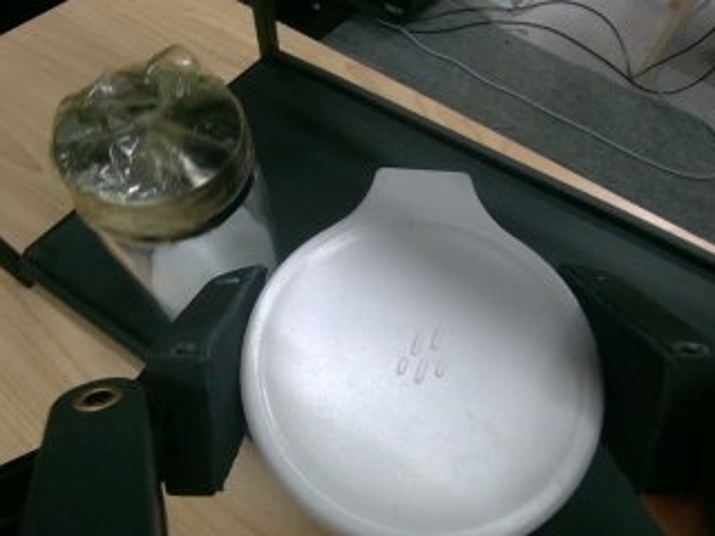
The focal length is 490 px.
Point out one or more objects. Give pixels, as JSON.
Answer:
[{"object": "white-lidded jar", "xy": [423, 369]}]

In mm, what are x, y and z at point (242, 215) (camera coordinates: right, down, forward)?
(-37, -17, 156)

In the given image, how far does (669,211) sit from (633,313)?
1211 mm

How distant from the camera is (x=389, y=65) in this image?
1.305 meters

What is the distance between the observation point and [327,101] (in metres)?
0.299

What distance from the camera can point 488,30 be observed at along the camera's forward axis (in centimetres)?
139.8

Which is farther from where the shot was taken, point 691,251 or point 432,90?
point 432,90

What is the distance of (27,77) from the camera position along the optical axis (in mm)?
325

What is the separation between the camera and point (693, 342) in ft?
0.227

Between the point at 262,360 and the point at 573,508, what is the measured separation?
172 mm

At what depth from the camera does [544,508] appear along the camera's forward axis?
0.067 m

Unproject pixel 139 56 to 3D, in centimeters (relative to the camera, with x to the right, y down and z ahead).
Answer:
(-15.1, -14.7, 33.8)

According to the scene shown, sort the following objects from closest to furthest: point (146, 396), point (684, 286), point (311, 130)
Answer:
point (146, 396) < point (684, 286) < point (311, 130)

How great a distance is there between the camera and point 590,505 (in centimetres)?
19.2

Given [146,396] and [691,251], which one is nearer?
[146,396]

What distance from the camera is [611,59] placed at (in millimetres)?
1350

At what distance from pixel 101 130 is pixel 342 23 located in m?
1.424

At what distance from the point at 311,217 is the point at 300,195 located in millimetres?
16
